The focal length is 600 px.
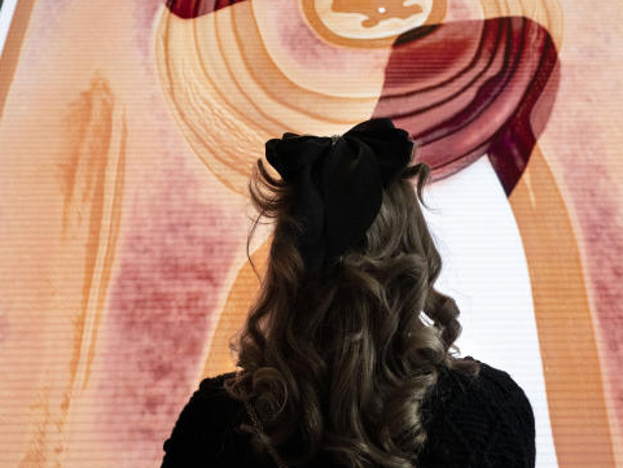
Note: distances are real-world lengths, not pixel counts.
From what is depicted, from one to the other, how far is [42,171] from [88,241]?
1.14ft

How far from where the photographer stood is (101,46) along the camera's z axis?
2389mm

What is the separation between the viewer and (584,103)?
7.38ft

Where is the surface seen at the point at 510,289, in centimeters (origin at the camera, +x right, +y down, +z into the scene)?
(66, 18, 201)

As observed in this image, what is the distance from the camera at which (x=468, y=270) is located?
203 centimetres

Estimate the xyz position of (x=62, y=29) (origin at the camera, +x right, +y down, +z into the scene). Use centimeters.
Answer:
(-103, -85, 242)

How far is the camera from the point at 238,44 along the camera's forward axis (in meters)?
2.36

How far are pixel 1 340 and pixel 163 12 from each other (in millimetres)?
1382

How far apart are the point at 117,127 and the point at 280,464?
185cm

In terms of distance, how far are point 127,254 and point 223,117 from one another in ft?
2.01

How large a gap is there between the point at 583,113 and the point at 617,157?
8.1 inches

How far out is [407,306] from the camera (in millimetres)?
794

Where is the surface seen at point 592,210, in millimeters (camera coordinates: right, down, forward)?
(1006, -90, 2137)

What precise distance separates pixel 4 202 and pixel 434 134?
5.19 ft

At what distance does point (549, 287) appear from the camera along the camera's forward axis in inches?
80.1

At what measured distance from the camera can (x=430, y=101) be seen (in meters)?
2.23

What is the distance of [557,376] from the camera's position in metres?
1.95

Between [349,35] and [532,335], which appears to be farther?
[349,35]

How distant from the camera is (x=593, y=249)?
210 centimetres
